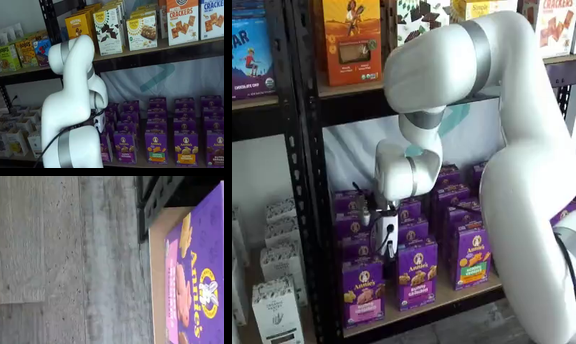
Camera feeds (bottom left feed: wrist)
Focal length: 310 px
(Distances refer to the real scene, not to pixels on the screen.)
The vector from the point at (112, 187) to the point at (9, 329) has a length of 0.260 meters.
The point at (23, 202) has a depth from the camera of 0.464 meters.
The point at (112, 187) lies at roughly 0.473 meters from the camera.
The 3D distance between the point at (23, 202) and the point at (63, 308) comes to 0.172 meters.
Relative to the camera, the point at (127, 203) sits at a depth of 0.470 meters.
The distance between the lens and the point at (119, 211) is 0.468 meters.
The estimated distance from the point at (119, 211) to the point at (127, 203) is 0.017 meters.
